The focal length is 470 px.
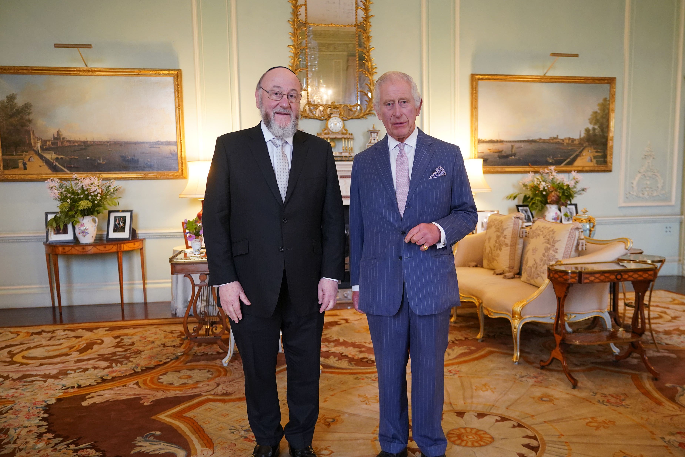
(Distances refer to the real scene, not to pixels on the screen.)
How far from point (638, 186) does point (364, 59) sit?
4.41m

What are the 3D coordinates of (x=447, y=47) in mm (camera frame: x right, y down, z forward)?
(1398, -2411, 6203)

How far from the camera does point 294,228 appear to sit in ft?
6.79

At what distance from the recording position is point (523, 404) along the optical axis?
2836mm

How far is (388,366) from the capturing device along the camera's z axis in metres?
2.11

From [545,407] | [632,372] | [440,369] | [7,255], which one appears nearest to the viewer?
[440,369]

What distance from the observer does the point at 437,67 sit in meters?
6.20

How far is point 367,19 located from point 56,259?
4693 millimetres

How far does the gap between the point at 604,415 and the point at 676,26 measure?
6.56 metres

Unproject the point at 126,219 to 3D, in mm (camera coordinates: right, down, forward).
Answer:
(-2623, -110, 5664)

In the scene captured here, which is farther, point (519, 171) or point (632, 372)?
point (519, 171)

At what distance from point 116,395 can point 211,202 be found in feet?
6.08

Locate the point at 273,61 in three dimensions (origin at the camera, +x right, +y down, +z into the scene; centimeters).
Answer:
(-87, -211, 591)

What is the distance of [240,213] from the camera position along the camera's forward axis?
2.06 meters

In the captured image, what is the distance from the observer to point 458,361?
142 inches

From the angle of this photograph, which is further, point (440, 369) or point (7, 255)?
point (7, 255)

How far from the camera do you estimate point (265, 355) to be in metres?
2.15

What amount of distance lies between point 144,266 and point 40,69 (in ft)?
8.61

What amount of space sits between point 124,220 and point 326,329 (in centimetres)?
294

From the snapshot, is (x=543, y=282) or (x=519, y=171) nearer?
(x=543, y=282)

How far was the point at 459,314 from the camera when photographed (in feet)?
16.7

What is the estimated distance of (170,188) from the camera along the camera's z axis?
19.2ft

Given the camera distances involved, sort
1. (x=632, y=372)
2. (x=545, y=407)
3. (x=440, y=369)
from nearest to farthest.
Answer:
(x=440, y=369), (x=545, y=407), (x=632, y=372)
